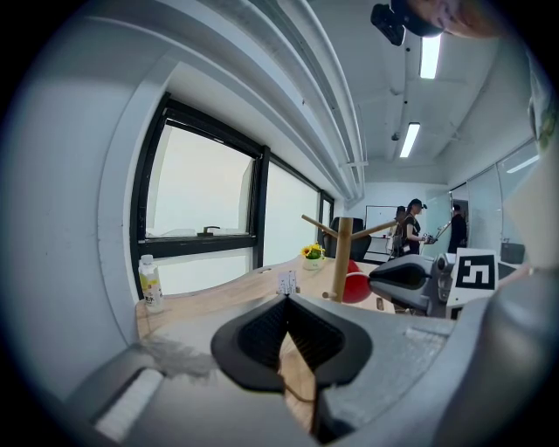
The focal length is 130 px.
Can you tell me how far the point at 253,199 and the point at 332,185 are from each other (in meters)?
1.636

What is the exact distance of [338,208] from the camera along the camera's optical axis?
321.6cm

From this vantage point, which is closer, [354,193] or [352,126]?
[352,126]

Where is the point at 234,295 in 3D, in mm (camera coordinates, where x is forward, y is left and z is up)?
(520, 212, -305)

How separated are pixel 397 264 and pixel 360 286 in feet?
0.245

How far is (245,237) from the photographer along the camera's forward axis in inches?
42.08

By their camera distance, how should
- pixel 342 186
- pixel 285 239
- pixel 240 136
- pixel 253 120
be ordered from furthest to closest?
pixel 342 186
pixel 285 239
pixel 240 136
pixel 253 120

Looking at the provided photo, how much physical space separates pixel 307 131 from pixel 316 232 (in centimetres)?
178.1

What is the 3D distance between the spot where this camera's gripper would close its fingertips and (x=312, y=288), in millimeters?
602

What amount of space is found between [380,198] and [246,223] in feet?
12.107

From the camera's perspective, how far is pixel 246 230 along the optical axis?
115.4 cm

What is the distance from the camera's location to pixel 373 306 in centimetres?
44.2

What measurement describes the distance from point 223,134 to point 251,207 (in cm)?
62.7

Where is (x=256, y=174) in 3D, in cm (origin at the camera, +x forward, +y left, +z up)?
(112.4, 23.8, 46.8)

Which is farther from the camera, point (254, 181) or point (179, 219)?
point (254, 181)

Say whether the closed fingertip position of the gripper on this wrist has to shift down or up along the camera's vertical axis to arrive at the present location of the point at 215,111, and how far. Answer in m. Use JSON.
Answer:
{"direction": "up", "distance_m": 0.838}

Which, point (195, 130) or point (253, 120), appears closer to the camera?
point (195, 130)

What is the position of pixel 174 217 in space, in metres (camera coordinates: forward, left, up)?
(0.678, 0.669, 0.052)

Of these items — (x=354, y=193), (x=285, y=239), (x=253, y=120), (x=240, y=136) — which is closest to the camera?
(x=253, y=120)

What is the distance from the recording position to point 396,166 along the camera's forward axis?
9.472ft

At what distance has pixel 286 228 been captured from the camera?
64.04 inches

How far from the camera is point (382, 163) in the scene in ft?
10.219

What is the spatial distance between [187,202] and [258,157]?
2.398 ft

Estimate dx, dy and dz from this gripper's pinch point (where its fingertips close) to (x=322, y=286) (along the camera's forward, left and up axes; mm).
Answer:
(543, -205, -271)

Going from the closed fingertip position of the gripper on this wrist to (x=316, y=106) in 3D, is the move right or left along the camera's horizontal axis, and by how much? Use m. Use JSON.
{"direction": "right", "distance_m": 0.250}

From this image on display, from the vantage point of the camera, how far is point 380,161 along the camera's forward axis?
314.2 centimetres

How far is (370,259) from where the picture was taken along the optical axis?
317.7cm
